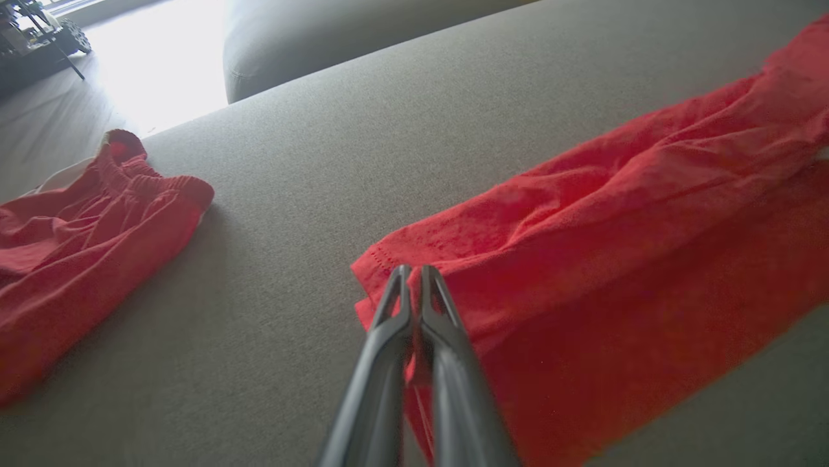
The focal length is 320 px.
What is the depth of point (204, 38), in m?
1.623
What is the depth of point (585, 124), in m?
0.227
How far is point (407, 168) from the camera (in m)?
0.226
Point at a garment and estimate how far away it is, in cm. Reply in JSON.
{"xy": [631, 263], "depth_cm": 13.9}
